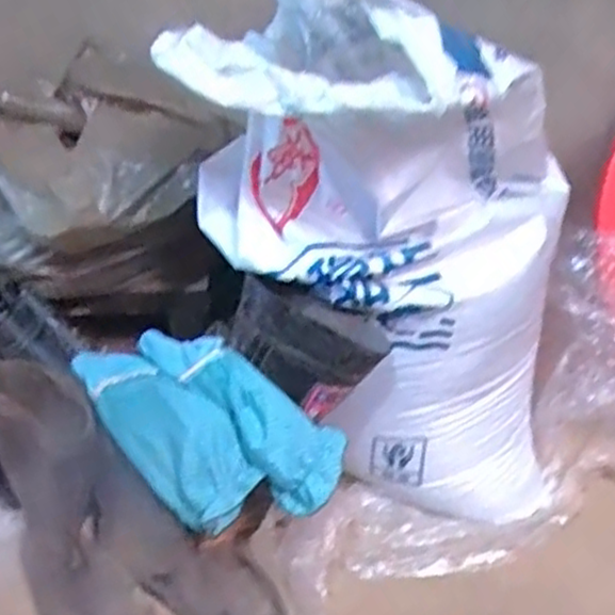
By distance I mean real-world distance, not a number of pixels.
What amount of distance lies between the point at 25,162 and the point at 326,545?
0.616 m

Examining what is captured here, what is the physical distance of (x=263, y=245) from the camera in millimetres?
841

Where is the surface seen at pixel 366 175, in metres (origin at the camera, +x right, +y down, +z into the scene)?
(0.060, -0.135, 0.772)

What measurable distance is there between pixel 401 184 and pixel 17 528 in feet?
2.182

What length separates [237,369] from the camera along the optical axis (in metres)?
0.801

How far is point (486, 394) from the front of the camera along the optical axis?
928 mm

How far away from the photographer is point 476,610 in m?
0.913

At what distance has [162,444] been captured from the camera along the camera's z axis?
0.815 metres

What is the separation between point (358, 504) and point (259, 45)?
0.584m

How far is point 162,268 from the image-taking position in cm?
107.3

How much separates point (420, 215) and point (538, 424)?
1.264ft

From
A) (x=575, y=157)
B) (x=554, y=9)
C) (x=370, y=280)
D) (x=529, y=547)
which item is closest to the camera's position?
(x=370, y=280)

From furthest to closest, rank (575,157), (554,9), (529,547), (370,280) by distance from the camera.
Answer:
(575,157)
(554,9)
(529,547)
(370,280)

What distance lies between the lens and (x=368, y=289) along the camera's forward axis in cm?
79.2

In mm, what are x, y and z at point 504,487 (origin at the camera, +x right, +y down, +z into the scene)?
(255, 233, 984)

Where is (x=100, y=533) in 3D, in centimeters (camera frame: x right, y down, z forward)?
(-24.2, 26.4, 91.3)

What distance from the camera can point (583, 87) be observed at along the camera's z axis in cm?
124.7

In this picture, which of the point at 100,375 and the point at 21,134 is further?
the point at 21,134

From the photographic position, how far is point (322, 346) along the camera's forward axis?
792 mm

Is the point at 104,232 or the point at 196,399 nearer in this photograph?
the point at 196,399

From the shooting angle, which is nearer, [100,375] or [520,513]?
[100,375]

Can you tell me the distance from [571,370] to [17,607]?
738 millimetres

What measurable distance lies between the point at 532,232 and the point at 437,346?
0.164 metres
